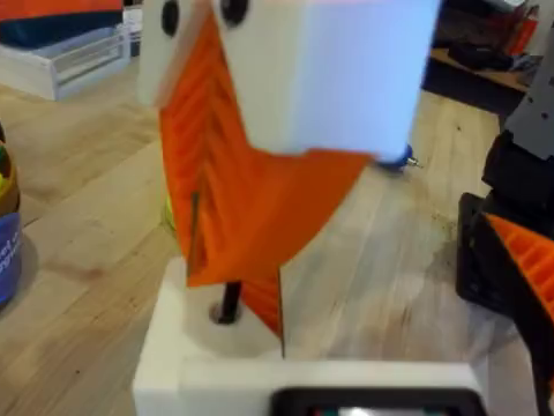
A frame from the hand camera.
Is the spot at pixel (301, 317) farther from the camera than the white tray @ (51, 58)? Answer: no
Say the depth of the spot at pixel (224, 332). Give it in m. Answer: ~0.123 metres
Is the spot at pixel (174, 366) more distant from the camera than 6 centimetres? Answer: yes
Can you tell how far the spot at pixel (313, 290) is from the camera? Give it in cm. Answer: ~37.8 centimetres
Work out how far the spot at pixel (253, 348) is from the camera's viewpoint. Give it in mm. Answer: ~120 millimetres
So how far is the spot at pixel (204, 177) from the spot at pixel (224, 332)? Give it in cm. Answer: ~4.6 centimetres
